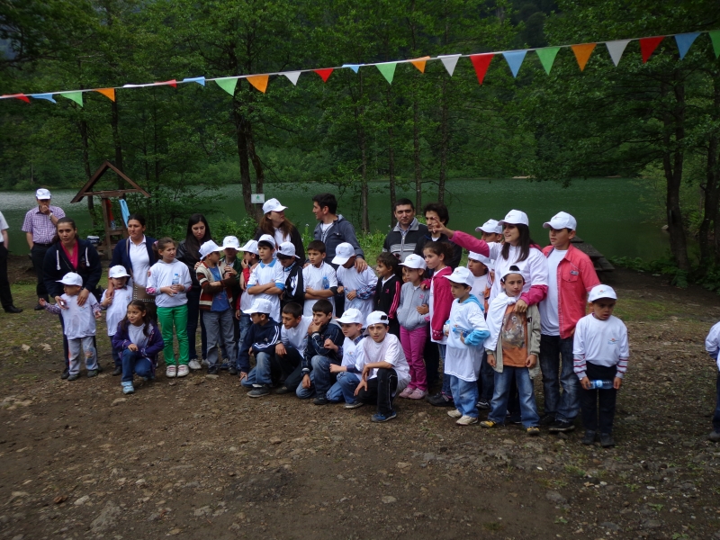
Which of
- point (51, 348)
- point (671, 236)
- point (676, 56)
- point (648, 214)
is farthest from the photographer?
point (648, 214)

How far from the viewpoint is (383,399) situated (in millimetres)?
4824

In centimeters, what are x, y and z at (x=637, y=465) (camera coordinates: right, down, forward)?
(187, 132, 398)

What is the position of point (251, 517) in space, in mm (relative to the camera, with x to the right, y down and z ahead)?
(-638, 1459, 3479)

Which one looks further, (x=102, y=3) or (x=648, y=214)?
(x=648, y=214)

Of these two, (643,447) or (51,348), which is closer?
(643,447)

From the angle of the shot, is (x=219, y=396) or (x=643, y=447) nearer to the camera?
(x=643, y=447)

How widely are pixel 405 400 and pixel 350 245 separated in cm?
154

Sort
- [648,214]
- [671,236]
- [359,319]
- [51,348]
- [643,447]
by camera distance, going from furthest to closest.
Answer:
[648,214] > [671,236] > [51,348] > [359,319] > [643,447]

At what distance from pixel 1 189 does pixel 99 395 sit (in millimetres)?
47607

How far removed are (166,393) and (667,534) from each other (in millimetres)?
4406

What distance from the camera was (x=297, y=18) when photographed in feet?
65.0

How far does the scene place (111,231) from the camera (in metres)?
13.9

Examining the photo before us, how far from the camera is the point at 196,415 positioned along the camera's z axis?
5203mm

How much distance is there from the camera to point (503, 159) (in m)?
22.6

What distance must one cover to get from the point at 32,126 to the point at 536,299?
57.1 feet

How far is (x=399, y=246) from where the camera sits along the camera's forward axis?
5.75 m

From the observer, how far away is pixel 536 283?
4.51 metres

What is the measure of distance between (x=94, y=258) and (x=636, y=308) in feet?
29.0

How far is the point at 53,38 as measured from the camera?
15406 millimetres

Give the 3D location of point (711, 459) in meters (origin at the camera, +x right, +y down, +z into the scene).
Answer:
(2.38, 1.29, 4.01)

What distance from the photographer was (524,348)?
446 centimetres

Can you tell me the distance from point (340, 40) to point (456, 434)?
1700 cm
